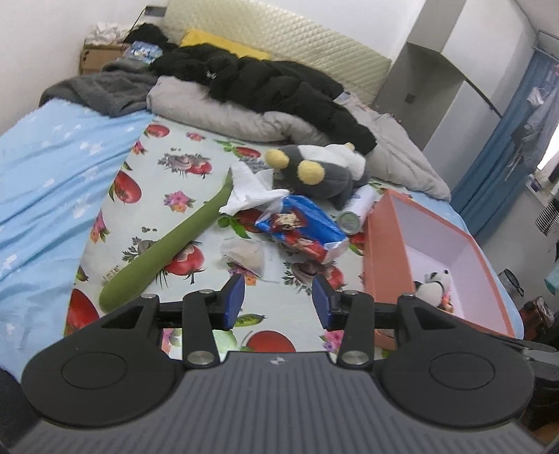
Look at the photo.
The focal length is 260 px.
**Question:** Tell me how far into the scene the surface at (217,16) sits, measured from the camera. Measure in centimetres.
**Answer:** 140.5cm

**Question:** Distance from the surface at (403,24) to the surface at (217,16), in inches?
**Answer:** 59.9in

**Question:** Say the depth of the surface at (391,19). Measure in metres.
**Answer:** 1.551m

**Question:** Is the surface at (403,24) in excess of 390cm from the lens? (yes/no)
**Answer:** No

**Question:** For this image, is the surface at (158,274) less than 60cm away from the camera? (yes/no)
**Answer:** Yes

